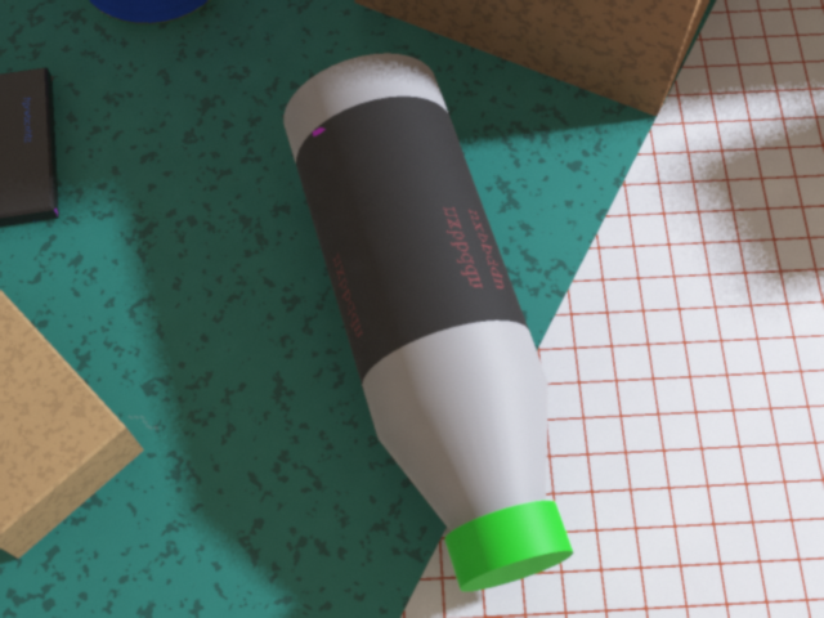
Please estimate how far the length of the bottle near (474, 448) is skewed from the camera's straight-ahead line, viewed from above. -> 16 degrees.
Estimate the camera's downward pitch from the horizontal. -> 66 degrees.
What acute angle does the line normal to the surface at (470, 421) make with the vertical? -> 21 degrees.
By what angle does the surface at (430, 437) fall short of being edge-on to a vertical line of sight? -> 49 degrees.
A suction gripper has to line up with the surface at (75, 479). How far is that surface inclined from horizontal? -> 89 degrees.
